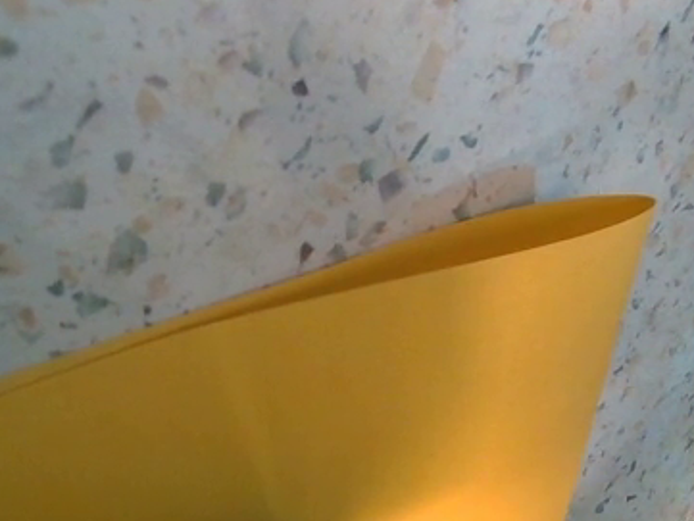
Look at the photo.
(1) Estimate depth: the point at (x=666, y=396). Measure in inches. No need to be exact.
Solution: 6 inches
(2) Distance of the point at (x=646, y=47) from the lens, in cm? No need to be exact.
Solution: 10 centimeters
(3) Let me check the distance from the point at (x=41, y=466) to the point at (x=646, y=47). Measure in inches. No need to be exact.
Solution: 3 inches
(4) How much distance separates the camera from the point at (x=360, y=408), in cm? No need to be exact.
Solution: 8 centimeters
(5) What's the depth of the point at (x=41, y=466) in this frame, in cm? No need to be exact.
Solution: 6 centimeters
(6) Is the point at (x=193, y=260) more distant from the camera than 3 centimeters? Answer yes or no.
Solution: Yes
